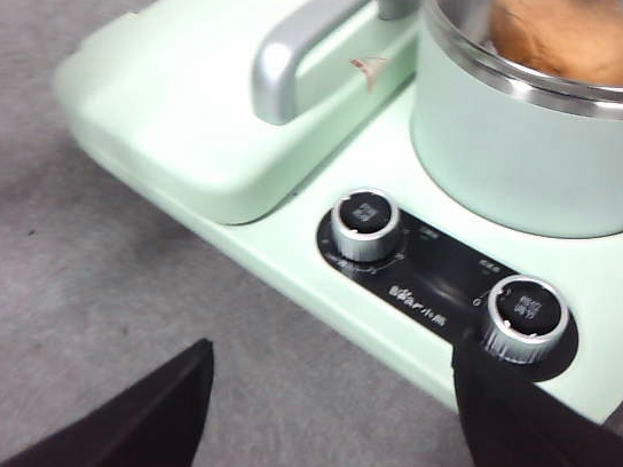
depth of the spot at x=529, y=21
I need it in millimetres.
243 mm.
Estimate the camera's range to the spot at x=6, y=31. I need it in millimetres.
503 mm.
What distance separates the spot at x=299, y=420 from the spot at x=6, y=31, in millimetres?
468 mm.
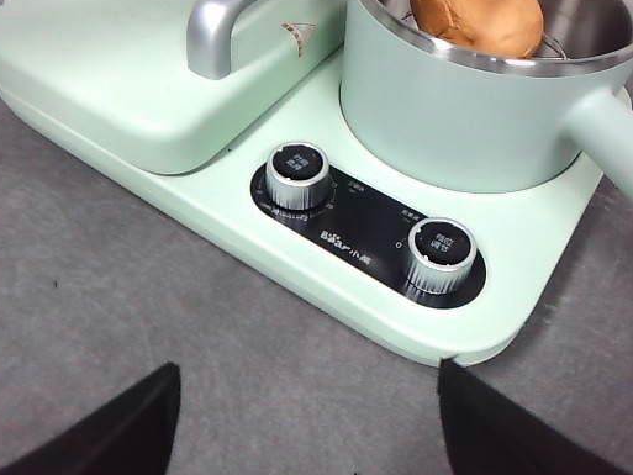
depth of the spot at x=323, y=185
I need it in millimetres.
290 mm.
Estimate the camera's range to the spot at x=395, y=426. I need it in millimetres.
286 mm.
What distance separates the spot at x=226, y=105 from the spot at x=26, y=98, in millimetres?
125 mm.
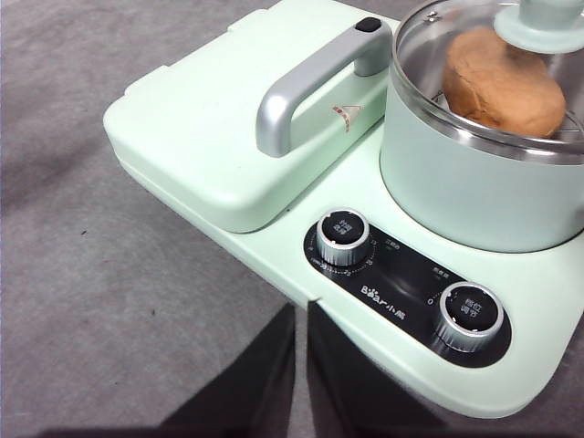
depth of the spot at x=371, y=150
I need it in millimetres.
321 mm.
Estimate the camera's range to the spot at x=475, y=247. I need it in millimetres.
264 mm.
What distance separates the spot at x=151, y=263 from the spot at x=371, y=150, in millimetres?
199 mm.
